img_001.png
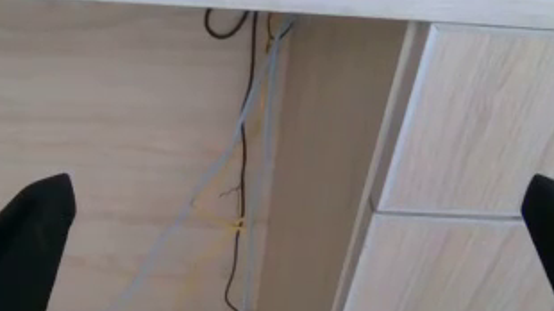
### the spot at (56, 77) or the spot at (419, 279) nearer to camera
the spot at (419, 279)

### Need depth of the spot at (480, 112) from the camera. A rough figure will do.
33 cm

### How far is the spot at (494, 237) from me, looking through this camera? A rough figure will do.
39 cm

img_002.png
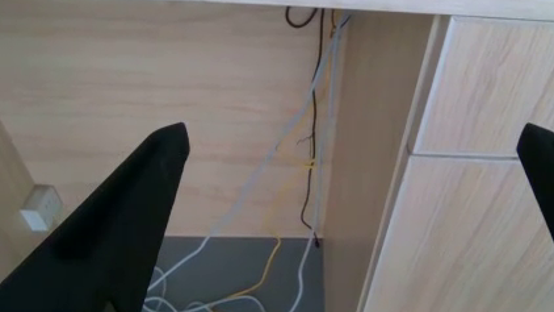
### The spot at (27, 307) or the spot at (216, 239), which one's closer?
the spot at (27, 307)

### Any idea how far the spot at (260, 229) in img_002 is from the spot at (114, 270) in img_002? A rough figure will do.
114 cm

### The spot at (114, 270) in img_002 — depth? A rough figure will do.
9 cm

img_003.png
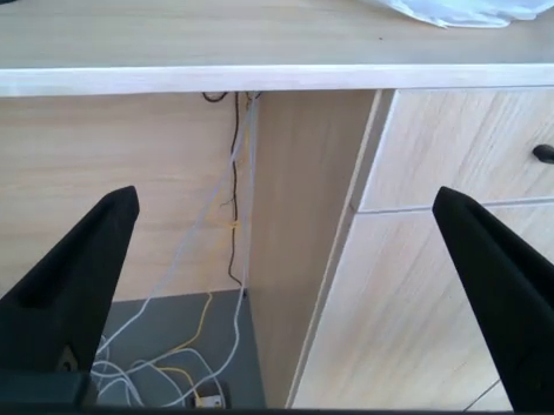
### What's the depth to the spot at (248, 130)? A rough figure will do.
82 cm

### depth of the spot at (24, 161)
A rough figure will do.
79 cm

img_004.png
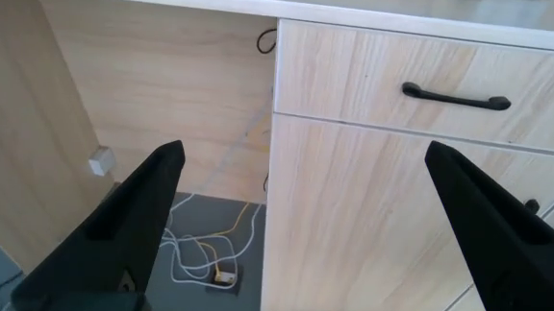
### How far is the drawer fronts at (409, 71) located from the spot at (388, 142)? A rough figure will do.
11 cm

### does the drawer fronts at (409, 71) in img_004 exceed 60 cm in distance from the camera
no

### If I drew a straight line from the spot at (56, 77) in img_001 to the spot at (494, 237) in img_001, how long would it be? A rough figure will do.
66 cm

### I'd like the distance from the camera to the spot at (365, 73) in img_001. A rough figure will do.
39 cm

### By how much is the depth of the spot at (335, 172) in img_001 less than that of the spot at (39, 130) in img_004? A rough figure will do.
49 cm

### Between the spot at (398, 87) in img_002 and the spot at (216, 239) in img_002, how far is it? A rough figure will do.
92 cm

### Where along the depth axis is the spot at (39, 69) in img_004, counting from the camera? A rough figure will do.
93 cm

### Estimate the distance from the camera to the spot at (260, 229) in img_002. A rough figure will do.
122 cm

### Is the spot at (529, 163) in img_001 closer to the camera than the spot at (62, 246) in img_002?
no

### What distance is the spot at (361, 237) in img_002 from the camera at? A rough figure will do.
56 cm

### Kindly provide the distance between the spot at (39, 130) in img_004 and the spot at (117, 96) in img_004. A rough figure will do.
24 cm

